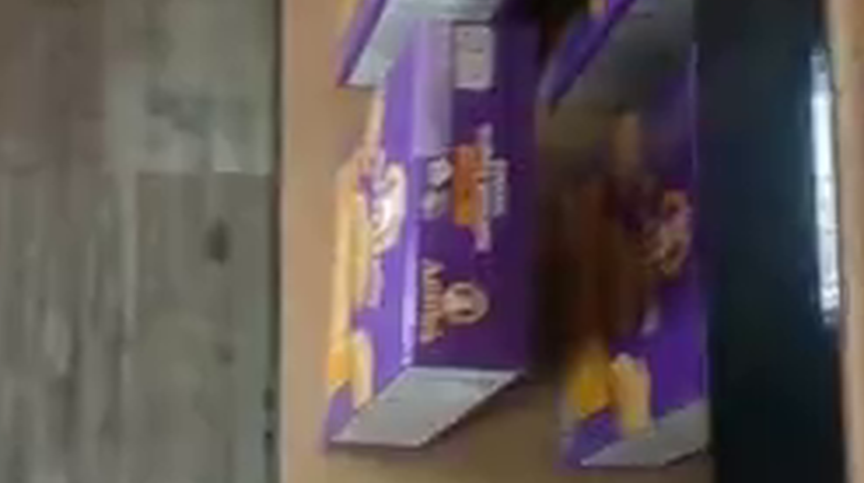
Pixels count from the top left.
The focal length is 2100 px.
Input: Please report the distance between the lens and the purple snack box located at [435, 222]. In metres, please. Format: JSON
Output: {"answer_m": 0.801}
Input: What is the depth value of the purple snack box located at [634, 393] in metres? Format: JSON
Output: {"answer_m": 0.883}
